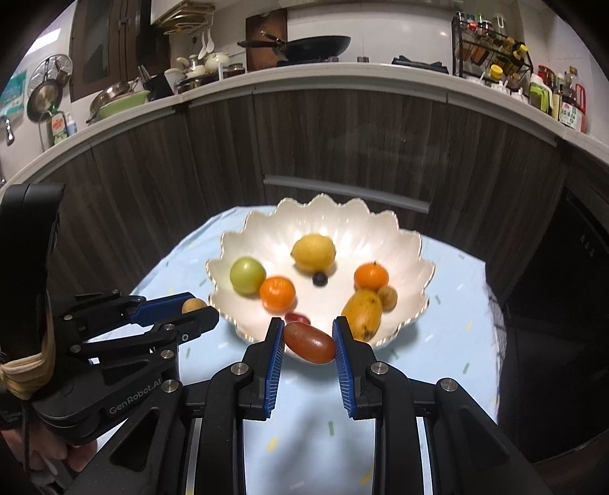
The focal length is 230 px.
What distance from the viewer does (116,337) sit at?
0.26 metres

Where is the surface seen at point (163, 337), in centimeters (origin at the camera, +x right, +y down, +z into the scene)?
(-8.0, 4.2, 10.9)

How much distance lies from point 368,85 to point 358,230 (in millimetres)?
432

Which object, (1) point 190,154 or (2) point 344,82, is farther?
(1) point 190,154

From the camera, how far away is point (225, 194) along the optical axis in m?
0.95

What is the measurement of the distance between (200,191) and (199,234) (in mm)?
701

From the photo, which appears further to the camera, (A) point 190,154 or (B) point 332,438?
(A) point 190,154

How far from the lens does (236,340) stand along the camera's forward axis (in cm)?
27.0

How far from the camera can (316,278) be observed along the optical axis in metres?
0.32

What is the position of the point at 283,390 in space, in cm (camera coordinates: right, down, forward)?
(-2.6, 13.5, 22.3)

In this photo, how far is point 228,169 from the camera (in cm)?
85.5

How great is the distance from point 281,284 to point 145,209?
80.0 centimetres

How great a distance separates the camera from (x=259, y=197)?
34.92 inches

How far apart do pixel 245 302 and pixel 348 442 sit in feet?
0.68

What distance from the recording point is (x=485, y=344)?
8.87 inches

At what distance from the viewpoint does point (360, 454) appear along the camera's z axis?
16.3 centimetres

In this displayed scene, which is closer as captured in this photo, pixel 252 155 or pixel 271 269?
pixel 271 269

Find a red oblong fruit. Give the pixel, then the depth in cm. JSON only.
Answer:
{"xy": [309, 342], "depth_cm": 10.8}
